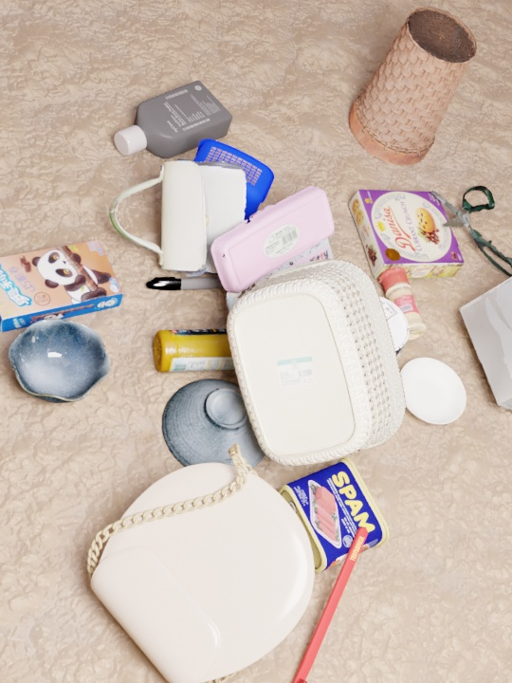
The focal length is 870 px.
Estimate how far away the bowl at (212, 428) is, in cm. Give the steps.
Edges: (161, 427), (252, 428)
True span ~ 11.0 cm
Span in the image = sqrt((252 - 161)**2 + (428 - 427)**2) = 91 px
Distance from the camera = focal length * true span / span in the image = 870 * 11.0 / 91 = 105.2 cm
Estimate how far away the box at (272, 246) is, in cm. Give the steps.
Edges: (218, 277), (327, 199)
True span ~ 18.1 cm
Span in the image = sqrt((327 - 218)**2 + (277 - 199)**2) = 134 px
Distance from the camera = focal length * true span / span in the image = 870 * 18.1 / 134 = 117.5 cm
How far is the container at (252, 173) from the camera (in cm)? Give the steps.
Edges: (201, 140), (259, 206)
True span ~ 12.5 cm
Span in the image = sqrt((259 - 201)**2 + (206 - 140)**2) = 88 px
Distance from the camera = focal length * true span / span in the image = 870 * 12.5 / 88 = 123.6 cm
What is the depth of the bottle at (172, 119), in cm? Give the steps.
Edges: (115, 146), (221, 103)
True span ~ 16.9 cm
Span in the image = sqrt((221 - 115)**2 + (146 - 103)**2) = 114 px
Distance from the camera = focal length * true span / span in the image = 870 * 16.9 / 114 = 129.0 cm
